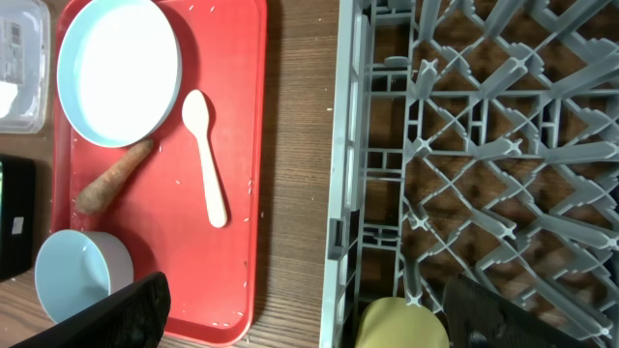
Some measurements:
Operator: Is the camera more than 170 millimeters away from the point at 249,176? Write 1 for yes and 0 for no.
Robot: 1
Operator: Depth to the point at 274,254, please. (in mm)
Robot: 341 millimeters
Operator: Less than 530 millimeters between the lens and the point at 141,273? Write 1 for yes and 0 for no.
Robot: 1
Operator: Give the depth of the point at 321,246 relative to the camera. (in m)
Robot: 0.326 meters
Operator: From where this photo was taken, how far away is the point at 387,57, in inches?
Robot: 10.6 inches
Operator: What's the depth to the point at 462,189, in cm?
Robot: 28.1 centimeters
